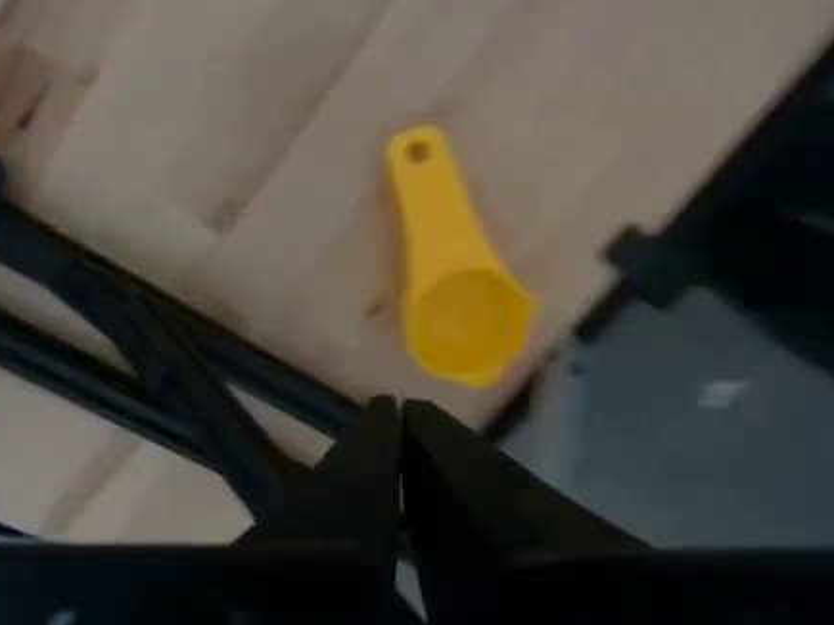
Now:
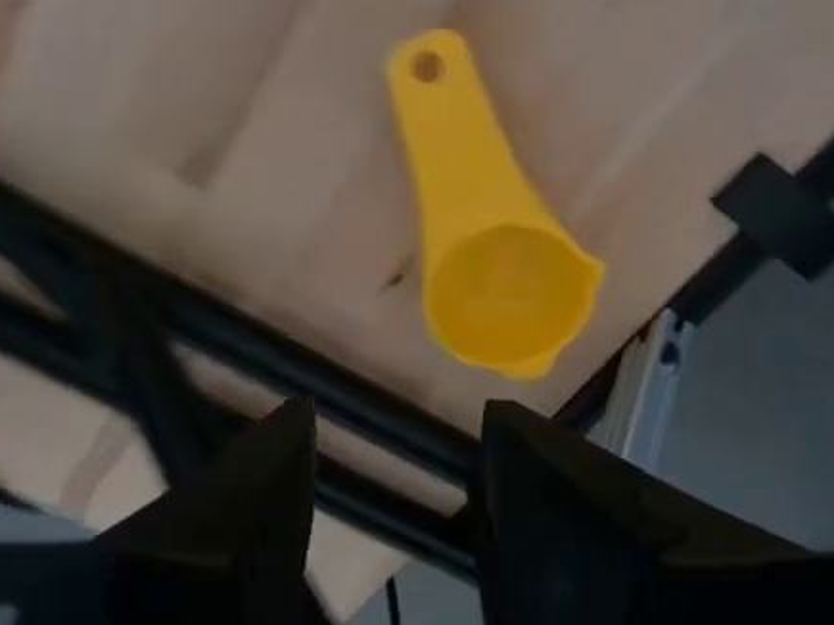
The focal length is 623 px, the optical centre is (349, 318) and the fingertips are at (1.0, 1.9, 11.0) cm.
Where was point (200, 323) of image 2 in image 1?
[212, 345]
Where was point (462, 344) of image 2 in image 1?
[433, 360]
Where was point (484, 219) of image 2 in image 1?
[454, 264]
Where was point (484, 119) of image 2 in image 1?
[458, 192]
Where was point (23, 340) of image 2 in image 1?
[47, 361]
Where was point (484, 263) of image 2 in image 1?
[452, 297]
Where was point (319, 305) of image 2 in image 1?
[308, 331]
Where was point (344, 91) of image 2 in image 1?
[347, 164]
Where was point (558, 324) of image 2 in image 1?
[503, 344]
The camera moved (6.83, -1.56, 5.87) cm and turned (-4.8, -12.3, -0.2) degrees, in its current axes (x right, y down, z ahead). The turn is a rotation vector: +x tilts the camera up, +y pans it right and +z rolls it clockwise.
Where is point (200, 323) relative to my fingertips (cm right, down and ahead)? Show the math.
Same point in image 1: (212, 345)
Lens distortion: small
Corrected for the turn = (212, 345) rotated by (4.8, 12.3, 0.2) degrees = (348, 292)
Disparity in x = 348 - 200 = 148 px
Pixels from centre = 348 - 349 = -1 px
Depth = (focal length × move right - pixels from centre × move ahead) / disparity = (623 × 6.83 - (-1) × 5.87) / 148 = (4255.09 - (-5.87)) / 148 = 4260.96 / 148 = 28.8 cm
Right of the camera = (x - centre x) × depth / focal length = (200 - 349) × 28.8 / 623 = -6.9 cm
Down from the camera = (y - centre y) × depth / focal length = (323 - 318) × 28.8 / 623 = 0.2 cm
From the fingertips = (right, down, depth) - fingertips = (-6.9, 0.2, 28.8) - (1.0, 1.9, 11.0) = (-7.9, -1.7, 17.8) cm
Would the fingertips close on that exact spot? no
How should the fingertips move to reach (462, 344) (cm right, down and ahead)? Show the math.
Same point in image 1: (433, 360)
Lens distortion: small
Corrected for the turn = (433, 360) rotated by (4.8, 12.3, 0.2) degrees = (575, 309)
Disparity in x = 575 - 462 = 113 px
Pixels from centre = 575 - 349 = 226 px
Depth = (focal length × move right - pixels from centre × move ahead) / disparity = (623 × 6.83 - 226 × 5.87) / 113 = (4255.09 - 1326.62) / 113 = 2928.47 / 113 = 25.9 cm
Right of the camera = (x - centre x) × depth / focal length = (462 - 349) × 25.9 / 623 = 4.7 cm
Down from the camera = (y - centre y) × depth / focal length = (344 - 318) × 25.9 / 623 = 1.1 cm
From the fingertips = (right, down, depth) - fingertips = (4.7, 1.1, 25.9) - (1.0, 1.9, 11.0) = (3.7, -0.8, 14.9) cm
Would the fingertips close on that exact spot? no
